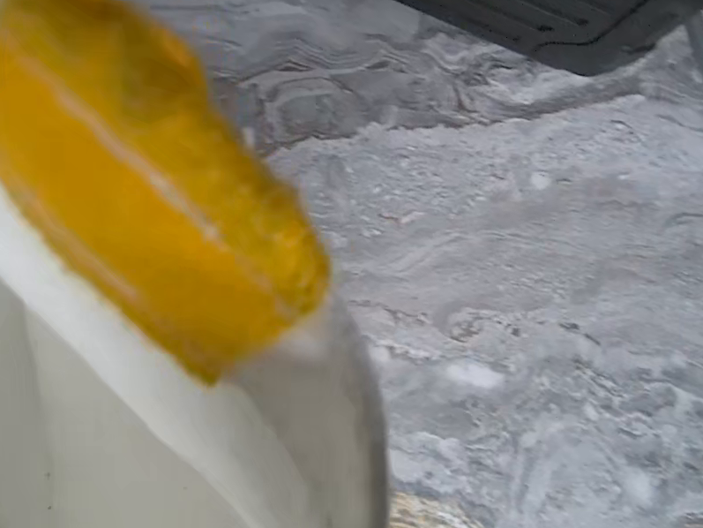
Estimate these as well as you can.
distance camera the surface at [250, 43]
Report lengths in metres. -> 0.336 m, roughly.
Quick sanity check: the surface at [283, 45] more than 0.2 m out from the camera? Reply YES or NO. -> YES.
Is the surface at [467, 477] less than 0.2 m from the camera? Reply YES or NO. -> NO.
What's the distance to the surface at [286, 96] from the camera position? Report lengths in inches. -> Its depth is about 13.3 in.
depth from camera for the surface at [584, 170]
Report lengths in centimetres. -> I'd estimate 36.1 cm.
